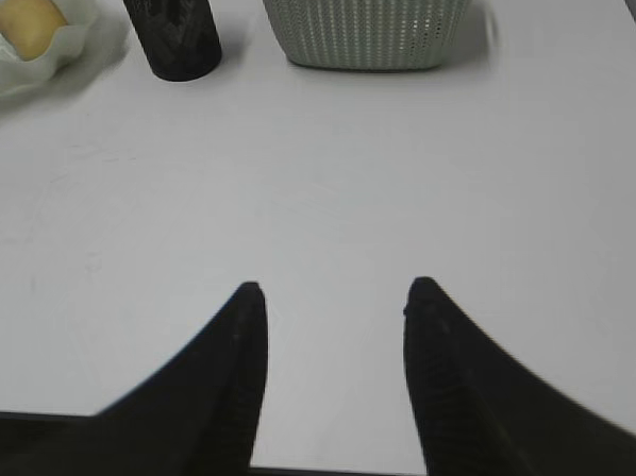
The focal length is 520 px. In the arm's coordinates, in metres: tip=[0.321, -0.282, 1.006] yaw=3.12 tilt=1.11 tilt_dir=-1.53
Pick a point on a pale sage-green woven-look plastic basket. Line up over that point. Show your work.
Pale sage-green woven-look plastic basket: at (367, 26)
Spot straight below the gripper: below the image
Gap right in the image ≈ 0.016 m
Gap up in the image ≈ 0.353 m
Image right, in the arm's axes = (cos(yaw), sin(yaw)) = (cos(3.12), sin(3.12)) = (-1.000, 0.022)
Image up, in the arm's axes = (-sin(yaw), cos(yaw)) = (-0.022, -1.000)
Move = gap right × image right + gap up × image up = 0.016 × (-1.000, 0.022) + 0.353 × (-0.022, -1.000) = (-0.024, -0.353) m
New position = tip + move = (0.321, -0.282) + (-0.024, -0.353) = (0.297, -0.635) m
Length of the move = √((-0.024)² + (-0.353)²) = 0.354 m
Lined up to begin with (within 0.02 m)? 0.354 ≥ 0.02, so no
